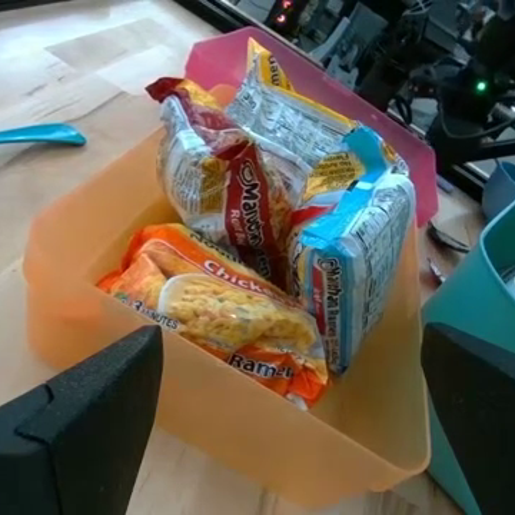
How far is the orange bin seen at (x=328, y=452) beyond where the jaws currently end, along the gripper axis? About 5.3 centimetres.
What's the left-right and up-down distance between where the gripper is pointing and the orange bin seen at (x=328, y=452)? 2.1 centimetres right; 8.1 centimetres down.
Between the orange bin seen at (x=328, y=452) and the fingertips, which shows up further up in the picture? The fingertips.
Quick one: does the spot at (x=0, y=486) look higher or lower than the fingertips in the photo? Lower.
